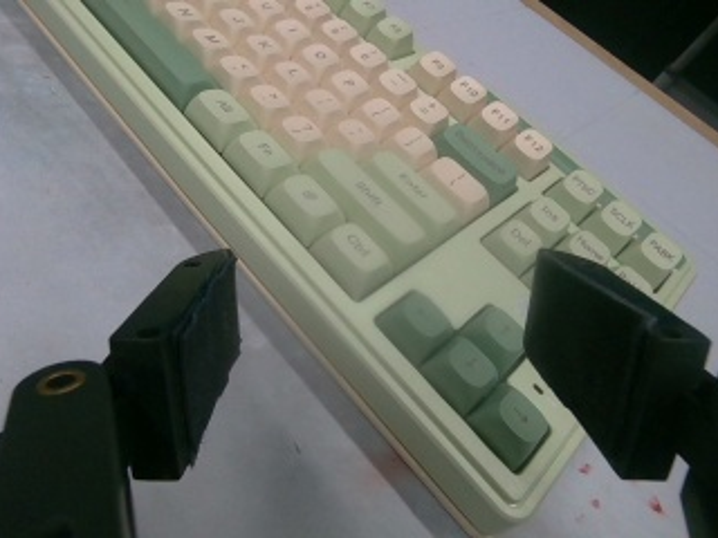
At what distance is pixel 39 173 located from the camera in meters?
0.16

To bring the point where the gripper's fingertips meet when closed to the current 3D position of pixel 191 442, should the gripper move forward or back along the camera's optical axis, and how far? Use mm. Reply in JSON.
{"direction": "back", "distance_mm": 40}

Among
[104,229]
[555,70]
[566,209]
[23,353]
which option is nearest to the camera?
[23,353]

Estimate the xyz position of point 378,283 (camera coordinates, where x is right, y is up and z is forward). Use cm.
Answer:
(0.6, -0.5, 15.2)

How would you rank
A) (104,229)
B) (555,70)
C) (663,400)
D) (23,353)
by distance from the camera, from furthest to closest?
(555,70), (104,229), (23,353), (663,400)

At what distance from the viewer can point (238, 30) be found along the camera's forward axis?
19.8cm

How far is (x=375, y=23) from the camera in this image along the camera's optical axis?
230mm

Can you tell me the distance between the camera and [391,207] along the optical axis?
0.543ft

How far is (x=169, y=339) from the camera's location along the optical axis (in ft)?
0.22

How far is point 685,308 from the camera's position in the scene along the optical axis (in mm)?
243

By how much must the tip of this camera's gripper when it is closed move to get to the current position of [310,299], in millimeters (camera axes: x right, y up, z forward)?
(-20, -3, 34)

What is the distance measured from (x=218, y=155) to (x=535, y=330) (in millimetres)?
119

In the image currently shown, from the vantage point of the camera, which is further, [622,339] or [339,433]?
[339,433]

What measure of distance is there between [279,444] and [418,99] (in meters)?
0.14

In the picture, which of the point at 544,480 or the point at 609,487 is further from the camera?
the point at 609,487

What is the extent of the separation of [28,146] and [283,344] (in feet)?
0.37

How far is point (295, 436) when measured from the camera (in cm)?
14.0

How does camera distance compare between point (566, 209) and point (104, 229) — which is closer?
point (104, 229)

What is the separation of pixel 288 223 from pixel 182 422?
0.09 meters

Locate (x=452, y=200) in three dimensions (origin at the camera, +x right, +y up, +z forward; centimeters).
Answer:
(3.4, 2.5, 18.2)

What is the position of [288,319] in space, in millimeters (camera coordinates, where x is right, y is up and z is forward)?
(-23, -16, 155)

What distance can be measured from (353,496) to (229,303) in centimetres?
7.4

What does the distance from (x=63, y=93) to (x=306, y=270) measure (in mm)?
127

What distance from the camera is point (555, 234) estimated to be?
0.598 ft

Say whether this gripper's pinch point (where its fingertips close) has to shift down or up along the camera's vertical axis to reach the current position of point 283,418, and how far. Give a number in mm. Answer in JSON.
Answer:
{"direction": "down", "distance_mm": 37}

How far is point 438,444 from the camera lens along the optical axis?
132mm

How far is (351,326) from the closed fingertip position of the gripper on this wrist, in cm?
3.4
